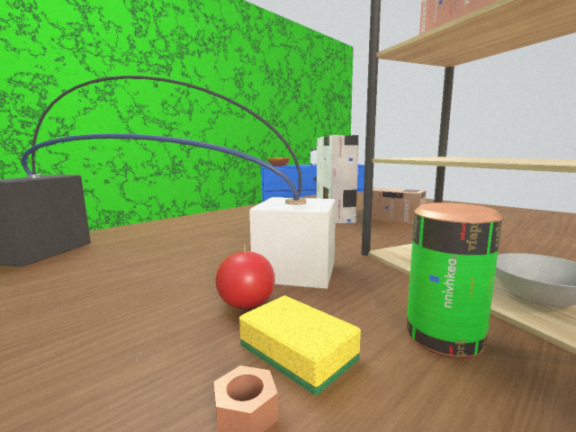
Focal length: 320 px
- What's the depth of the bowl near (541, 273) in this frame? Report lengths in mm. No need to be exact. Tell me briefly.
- That's 391 mm.
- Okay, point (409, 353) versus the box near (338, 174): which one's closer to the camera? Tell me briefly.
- Pretty sure it's point (409, 353).
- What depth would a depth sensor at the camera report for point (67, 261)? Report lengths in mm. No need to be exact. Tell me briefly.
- Around 515 mm.
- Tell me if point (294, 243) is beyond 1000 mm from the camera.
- No.
